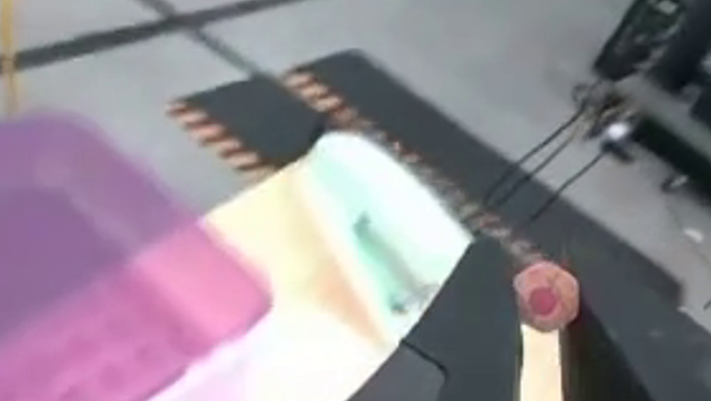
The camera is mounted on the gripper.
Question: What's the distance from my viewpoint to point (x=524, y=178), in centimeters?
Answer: 277.7 cm.

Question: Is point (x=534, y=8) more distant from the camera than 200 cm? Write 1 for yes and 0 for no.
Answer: 1

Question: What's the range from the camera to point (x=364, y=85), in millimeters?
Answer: 2840 mm.

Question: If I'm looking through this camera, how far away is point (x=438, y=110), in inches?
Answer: 114.8 in.

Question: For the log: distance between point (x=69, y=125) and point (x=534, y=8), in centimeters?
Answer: 427.3 cm.

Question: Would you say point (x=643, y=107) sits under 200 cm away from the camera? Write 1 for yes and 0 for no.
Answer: 1

